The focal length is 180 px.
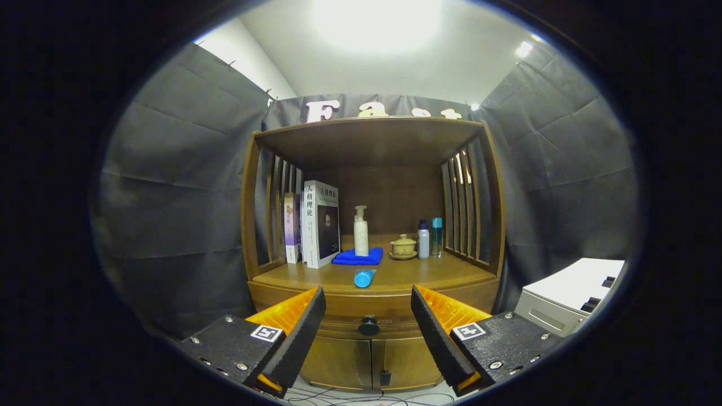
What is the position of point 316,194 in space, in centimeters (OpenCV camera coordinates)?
(-13.5, -5.0, 48.0)

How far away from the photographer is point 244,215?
336 mm

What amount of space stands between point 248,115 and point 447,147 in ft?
4.36

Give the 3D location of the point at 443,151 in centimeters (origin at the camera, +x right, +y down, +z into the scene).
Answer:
(23.8, -20.8, 51.0)

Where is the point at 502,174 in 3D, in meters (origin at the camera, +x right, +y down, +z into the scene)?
(0.930, -0.284, 0.995)

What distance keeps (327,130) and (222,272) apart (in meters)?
0.94

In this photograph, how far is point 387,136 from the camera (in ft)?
1.40

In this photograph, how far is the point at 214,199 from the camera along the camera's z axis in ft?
2.40

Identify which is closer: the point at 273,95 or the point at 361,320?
the point at 361,320

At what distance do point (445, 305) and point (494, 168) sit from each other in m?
0.34

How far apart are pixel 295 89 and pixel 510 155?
8.189 ft

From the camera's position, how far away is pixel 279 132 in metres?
0.36

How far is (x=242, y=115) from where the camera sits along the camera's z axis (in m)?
0.91

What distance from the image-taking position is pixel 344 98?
48.77 inches

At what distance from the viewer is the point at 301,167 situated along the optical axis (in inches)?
25.49

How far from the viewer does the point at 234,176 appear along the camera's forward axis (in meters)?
0.87

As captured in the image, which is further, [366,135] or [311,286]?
[366,135]

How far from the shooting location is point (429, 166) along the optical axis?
667 millimetres

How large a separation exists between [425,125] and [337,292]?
17.36 inches

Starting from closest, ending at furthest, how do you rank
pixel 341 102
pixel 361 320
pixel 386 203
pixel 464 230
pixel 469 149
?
pixel 361 320
pixel 469 149
pixel 464 230
pixel 386 203
pixel 341 102

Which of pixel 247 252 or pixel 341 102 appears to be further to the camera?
pixel 341 102

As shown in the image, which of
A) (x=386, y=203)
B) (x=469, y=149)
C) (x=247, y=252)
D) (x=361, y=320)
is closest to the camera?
(x=361, y=320)

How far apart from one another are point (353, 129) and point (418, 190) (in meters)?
0.38
